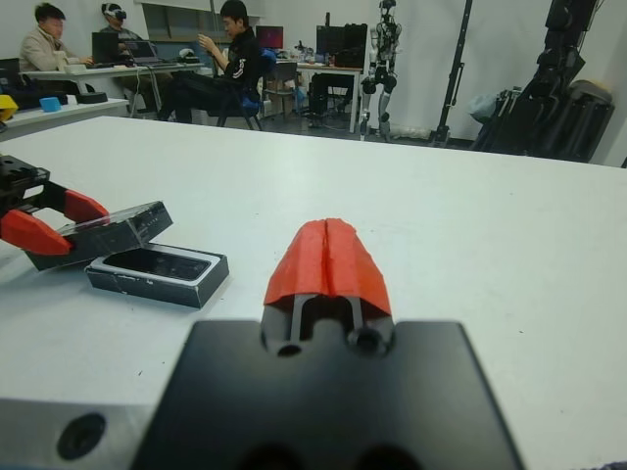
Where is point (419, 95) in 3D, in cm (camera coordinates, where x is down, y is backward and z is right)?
(-167.0, -307.8, 102.1)

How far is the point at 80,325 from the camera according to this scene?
0.22m

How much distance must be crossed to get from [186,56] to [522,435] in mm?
4268

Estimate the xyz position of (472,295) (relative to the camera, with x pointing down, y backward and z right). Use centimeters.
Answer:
(3.7, -26.3, 13.5)

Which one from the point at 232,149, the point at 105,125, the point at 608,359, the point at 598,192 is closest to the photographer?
the point at 608,359

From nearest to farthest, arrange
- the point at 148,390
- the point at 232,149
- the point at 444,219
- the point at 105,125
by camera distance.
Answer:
the point at 148,390 < the point at 444,219 < the point at 232,149 < the point at 105,125

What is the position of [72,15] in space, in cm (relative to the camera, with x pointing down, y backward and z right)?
(-237.4, -276.5, -249.6)

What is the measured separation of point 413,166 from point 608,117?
9.160ft

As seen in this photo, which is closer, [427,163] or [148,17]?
[427,163]

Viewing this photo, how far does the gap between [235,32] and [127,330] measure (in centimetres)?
287.8

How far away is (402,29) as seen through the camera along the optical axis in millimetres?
2554

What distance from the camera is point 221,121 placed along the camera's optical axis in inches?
106.10

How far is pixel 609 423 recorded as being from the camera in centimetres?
17.2

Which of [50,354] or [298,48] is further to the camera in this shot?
[298,48]

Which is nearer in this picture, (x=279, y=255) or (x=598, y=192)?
(x=279, y=255)

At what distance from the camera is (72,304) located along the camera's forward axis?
237 millimetres

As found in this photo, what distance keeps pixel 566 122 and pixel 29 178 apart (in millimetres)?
3154

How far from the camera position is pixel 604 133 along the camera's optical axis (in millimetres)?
2264

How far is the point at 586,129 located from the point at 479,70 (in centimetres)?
109.8

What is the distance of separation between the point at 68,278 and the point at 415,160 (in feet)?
1.79

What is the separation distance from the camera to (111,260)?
0.809 ft

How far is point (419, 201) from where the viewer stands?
415 mm

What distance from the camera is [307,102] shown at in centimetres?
399.8
